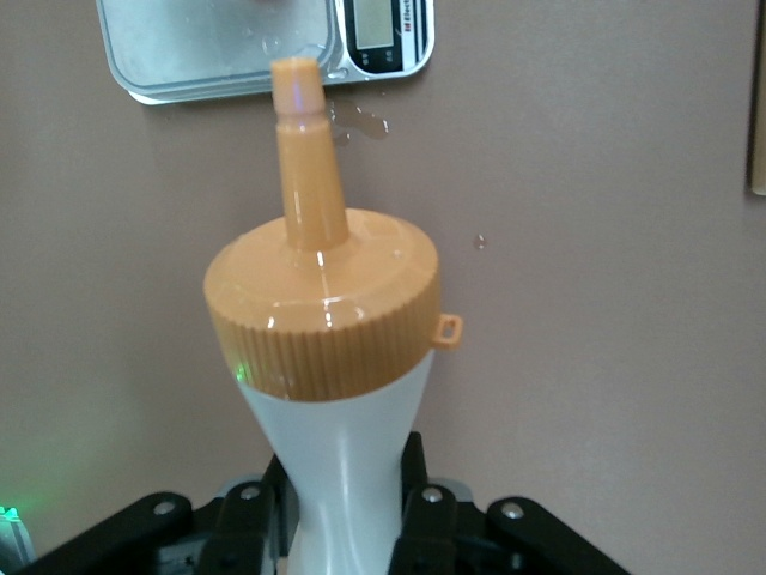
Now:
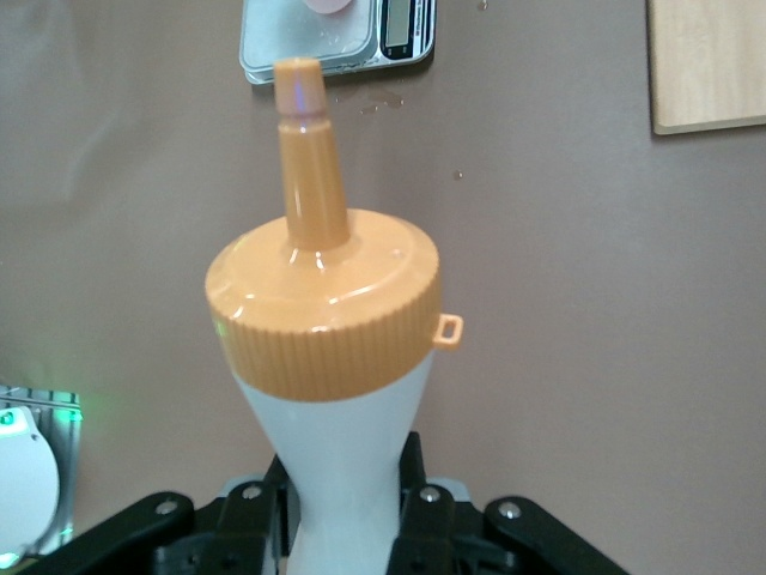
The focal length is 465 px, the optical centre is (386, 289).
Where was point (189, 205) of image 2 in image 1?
[93, 279]
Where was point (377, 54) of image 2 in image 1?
[345, 63]
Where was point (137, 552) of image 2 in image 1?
on the gripper
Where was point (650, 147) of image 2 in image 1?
[740, 211]
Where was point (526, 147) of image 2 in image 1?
[573, 206]
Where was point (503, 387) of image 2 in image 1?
[547, 487]
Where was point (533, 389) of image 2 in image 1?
[581, 488]
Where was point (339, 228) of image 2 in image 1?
moved
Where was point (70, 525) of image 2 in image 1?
out of view
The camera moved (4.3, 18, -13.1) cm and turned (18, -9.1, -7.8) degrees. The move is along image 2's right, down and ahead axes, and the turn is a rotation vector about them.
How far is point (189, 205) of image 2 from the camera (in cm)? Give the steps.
Same point in image 1: (93, 279)
Lens distortion: small
Without the rotation = (93, 279) rotated by (-18, 9.1, 7.8) degrees = (175, 390)
Disparity in y = 390 − 205 = 185 px
Pixels from centre = 390 − 289 = 101 px
Depth = (focal length × move down − pixels from centre × move ahead) / disparity = (465 × 18 − 101 × (-13.1)) / 185 = (8370 − (-1323.1)) / 185 = 9693.1 / 185 = 52.4 cm
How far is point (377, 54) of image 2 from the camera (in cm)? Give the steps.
Same point in image 1: (345, 63)
Lens distortion: small
Without the rotation = (345, 63) rotated by (-18, 9.1, 7.8) degrees = (439, 225)
Disparity in y = 225 − 54 = 171 px
Pixels from centre = 225 − 289 = -64 px
Depth = (focal length × move down − pixels from centre × move ahead) / disparity = (465 × 18 − (-64) × (-13.1)) / 171 = (8370 − 838.4) / 171 = 7531.6 / 171 = 44.0 cm
